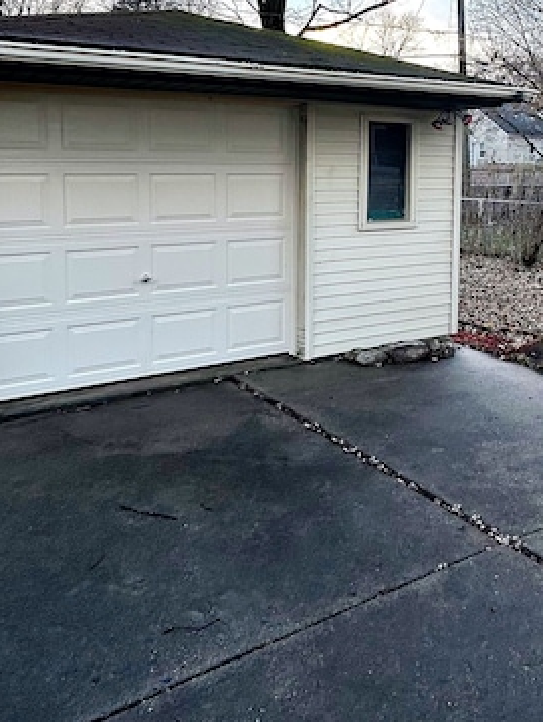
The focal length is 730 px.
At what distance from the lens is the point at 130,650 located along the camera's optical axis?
10.0 feet

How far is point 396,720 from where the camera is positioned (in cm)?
256

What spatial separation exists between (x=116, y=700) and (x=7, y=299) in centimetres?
324

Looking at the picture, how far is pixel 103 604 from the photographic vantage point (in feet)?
11.0

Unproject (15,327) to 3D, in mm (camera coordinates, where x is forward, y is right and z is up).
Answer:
(5444, -1679, 299)

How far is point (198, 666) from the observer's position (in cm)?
292

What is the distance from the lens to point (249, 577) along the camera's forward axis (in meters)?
3.41

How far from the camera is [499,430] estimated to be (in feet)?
16.0

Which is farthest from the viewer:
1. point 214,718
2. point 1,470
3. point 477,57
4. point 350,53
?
point 477,57

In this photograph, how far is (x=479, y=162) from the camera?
40.6m

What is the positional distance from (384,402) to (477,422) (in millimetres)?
736

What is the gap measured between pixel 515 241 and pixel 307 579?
10.3 meters

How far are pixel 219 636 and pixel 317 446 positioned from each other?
1803mm

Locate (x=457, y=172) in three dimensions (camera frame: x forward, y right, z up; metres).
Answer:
(6.56, 1.77, 1.80)

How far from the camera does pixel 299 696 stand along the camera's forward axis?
8.91 feet

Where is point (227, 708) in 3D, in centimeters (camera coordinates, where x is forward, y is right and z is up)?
(270, -10, -108)

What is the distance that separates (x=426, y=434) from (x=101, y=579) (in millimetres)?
2210

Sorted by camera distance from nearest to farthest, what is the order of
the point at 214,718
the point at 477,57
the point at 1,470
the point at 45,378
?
1. the point at 214,718
2. the point at 1,470
3. the point at 45,378
4. the point at 477,57

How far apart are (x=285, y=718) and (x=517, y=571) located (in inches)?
48.1

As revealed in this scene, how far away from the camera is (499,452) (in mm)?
4531

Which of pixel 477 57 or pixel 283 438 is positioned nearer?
pixel 283 438

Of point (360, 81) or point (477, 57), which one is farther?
point (477, 57)

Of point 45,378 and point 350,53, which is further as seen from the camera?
point 350,53
